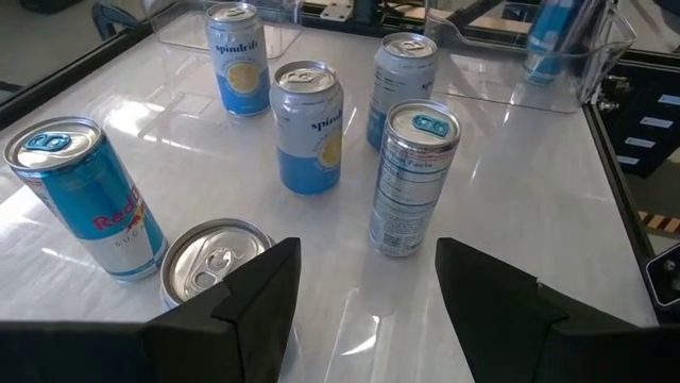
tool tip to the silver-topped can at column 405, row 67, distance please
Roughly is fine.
Looks like 267 millimetres.

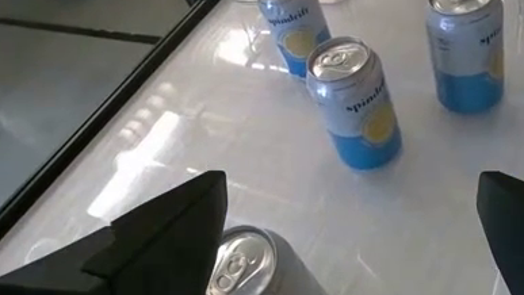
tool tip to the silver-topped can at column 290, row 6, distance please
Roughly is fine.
Looks like 392 millimetres.

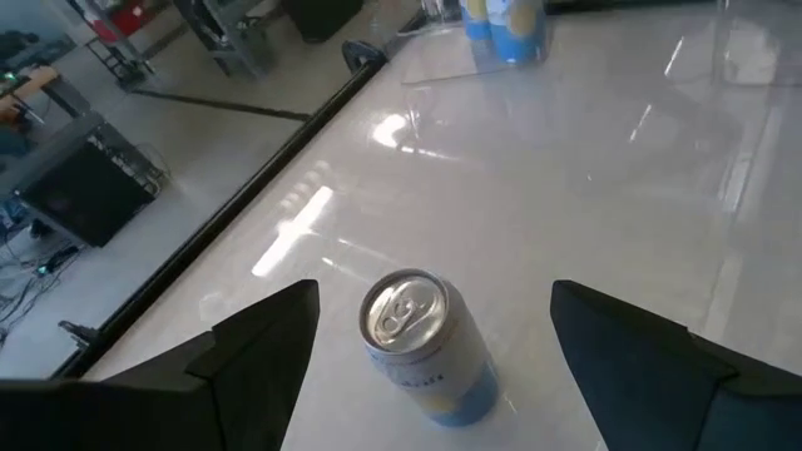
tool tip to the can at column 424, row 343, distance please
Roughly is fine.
Looks like 110 millimetres.

